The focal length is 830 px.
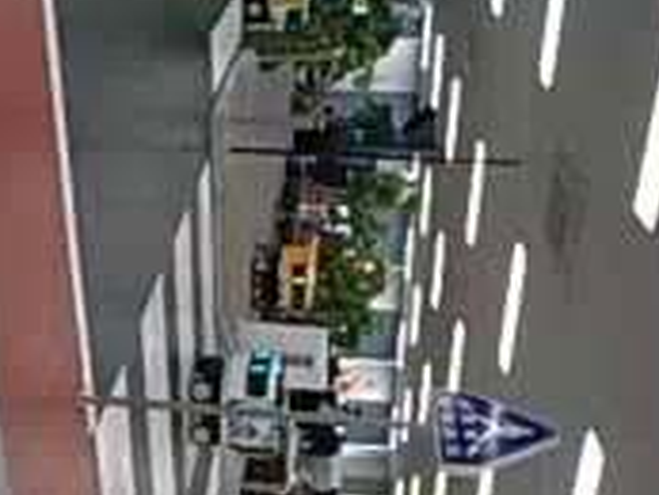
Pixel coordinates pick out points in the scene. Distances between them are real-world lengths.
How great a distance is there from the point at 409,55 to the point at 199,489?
9.304 metres

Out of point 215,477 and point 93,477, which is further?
point 215,477

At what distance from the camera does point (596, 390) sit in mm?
5258

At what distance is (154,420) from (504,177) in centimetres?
427.6

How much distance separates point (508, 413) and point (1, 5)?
2.571 metres

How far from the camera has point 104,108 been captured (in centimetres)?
376.1

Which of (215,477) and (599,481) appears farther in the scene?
(215,477)

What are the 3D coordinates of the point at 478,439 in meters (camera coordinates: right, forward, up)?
(0.584, 3.475, -0.767)

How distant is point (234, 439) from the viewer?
6501mm

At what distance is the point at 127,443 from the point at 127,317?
726mm

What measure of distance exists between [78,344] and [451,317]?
7650 millimetres

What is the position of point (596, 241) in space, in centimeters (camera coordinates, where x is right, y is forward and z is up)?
(163.9, 535.0, 4.7)

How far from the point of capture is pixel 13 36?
8.545 ft

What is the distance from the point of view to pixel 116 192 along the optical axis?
406.3cm

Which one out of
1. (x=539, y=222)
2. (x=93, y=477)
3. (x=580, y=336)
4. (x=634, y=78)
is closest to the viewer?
(x=93, y=477)

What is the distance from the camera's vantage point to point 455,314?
10.563 meters

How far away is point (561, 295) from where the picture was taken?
20.020 ft

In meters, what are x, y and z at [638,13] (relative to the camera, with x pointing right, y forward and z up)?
(1.690, 4.655, 1.301)

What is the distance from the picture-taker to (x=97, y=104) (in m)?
3.618

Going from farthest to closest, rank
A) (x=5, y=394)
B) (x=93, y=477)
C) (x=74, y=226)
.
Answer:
(x=93, y=477) > (x=74, y=226) > (x=5, y=394)

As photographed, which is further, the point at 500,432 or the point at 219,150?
the point at 219,150

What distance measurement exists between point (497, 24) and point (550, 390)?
4.148 meters

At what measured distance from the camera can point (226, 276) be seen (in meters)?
8.094
